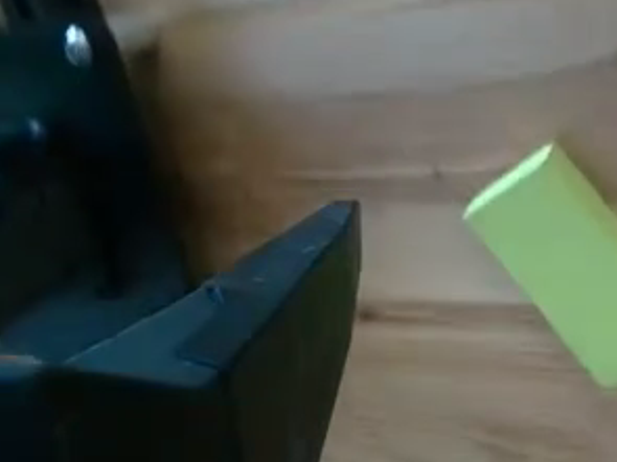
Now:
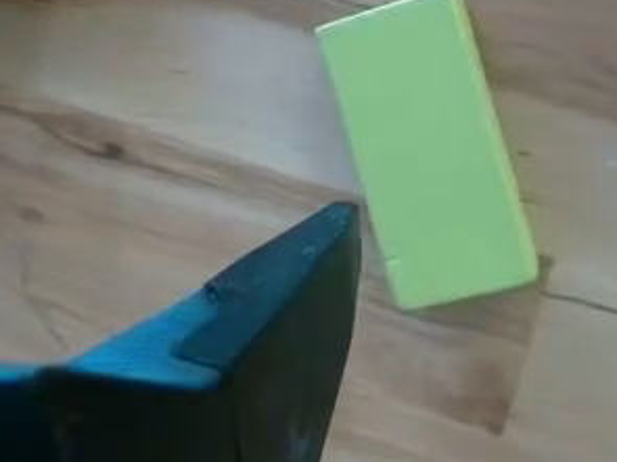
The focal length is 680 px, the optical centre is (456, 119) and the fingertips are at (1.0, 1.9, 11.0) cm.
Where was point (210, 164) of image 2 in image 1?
[433, 308]
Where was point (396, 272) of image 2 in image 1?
[589, 364]
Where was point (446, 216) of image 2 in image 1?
[609, 314]
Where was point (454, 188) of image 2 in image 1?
[607, 293]
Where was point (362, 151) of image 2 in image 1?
[522, 278]
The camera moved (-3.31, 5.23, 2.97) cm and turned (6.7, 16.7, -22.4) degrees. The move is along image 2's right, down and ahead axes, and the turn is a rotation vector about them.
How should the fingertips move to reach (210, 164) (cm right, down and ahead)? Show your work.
Same point in image 1: (433, 308)
Lens distortion: small
Without the rotation = (433, 308) rotated by (-6.7, -16.7, 22.4) degrees = (129, 345)
Disparity in y = 345 - 164 = 181 px
Pixels from centre = 345 - 119 = 226 px
Depth = (focal length * move down - pixels from centre * move ahead) / disparity = (680 * 5.23 - 226 * 2.97) / 181 = (3556.4 - 671.22) / 181 = 2885.18 / 181 = 15.9 cm
Right of the camera = (x - centre x) * depth / focal length = (210 - 456) * 15.9 / 680 = -5.8 cm
Down from the camera = (y - centre y) * depth / focal length = (164 - 119) * 15.9 / 680 = 1.1 cm
From the fingertips = (right, down, depth) - fingertips = (-5.8, 1.1, 15.9) - (1.0, 1.9, 11.0) = (-6.8, -0.8, 4.9) cm
Between the fingers? no
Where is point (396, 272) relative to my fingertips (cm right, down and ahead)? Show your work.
Same point in image 1: (589, 364)
Lens distortion: small
Without the rotation = (589, 364) rotated by (-6.7, -16.7, 22.4) degrees = (270, 454)
Disparity in y = 454 - 272 = 182 px
Pixels from centre = 454 - 119 = 335 px
Depth = (focal length * move down - pixels from centre * move ahead) / disparity = (680 * 5.23 - 335 * 2.97) / 182 = (3556.4 - 994.95) / 182 = 2561.45 / 182 = 14.1 cm
Right of the camera = (x - centre x) * depth / focal length = (396 - 456) * 14.1 / 680 = -1.2 cm
Down from the camera = (y - centre y) * depth / focal length = (272 - 119) * 14.1 / 680 = 3.2 cm
From the fingertips = (right, down, depth) - fingertips = (-1.2, 3.2, 14.1) - (1.0, 1.9, 11.0) = (-2.2, 1.3, 3.1) cm
Between the fingers? no
